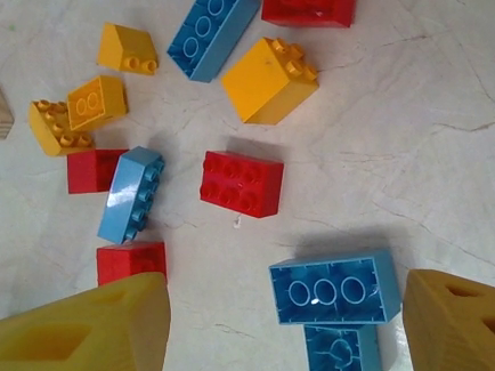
Q1. To keep the small red cube at (137, 257) in view, which half of the photo should you cover, the left or right?
A1. Right

Q2. Which direction, left or right as seen in the image, should the yellow brick at (272, 80) be nudged to get it farther from the small red cube at (137, 257)?
A2. Right

